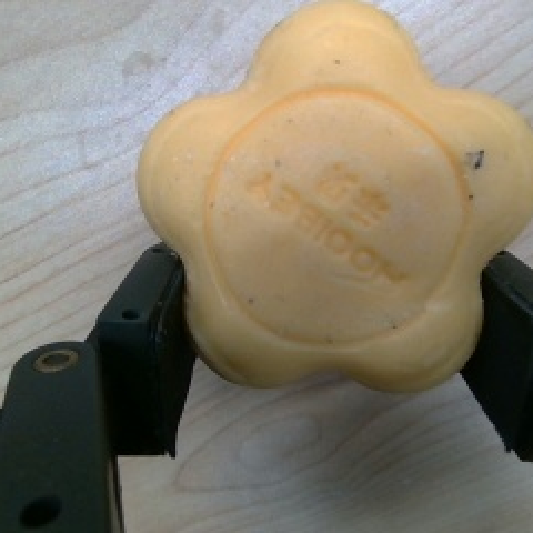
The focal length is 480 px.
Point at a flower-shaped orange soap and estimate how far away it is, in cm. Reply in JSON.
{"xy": [340, 200], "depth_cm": 7.0}
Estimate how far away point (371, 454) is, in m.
0.127
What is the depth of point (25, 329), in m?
0.128
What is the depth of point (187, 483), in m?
0.133
